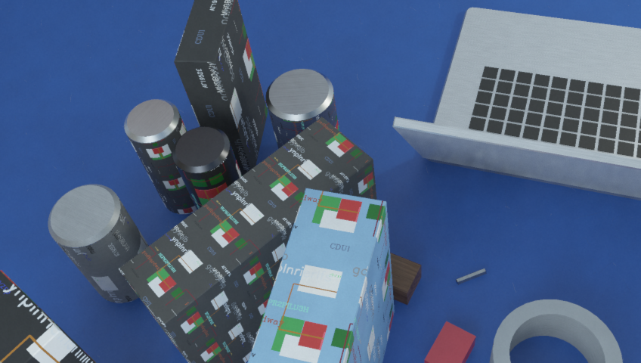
The real-world distance between the can at <97, 238> and the box at <223, 77> is approximately 18 cm.
The can at <97, 238> sits 63 cm from the camera.
The depth of the box at <223, 77> is 67 cm.
Between pixel <229, 176> and pixel <598, 68>, the distance is 44 cm.
The distance from the camera to pixel <611, 103> is 78 cm.
Pixel <598, 68> is at a depth of 81 cm.
Measured in 3D, the distance from pixel <229, 114> to pixel <494, 41> is 34 cm.
